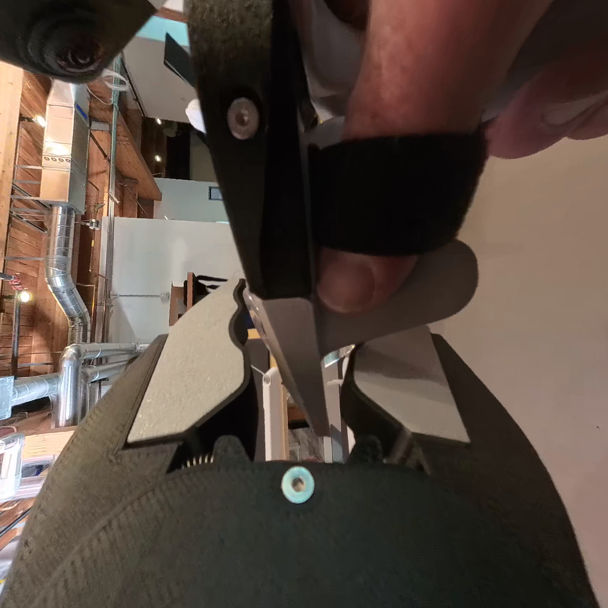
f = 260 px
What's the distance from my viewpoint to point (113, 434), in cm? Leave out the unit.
6.1

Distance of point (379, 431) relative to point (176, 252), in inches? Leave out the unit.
202.3

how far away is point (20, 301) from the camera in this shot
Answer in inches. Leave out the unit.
97.3

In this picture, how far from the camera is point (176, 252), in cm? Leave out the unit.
458.8

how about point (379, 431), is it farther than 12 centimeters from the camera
no

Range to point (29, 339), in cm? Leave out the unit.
326.8

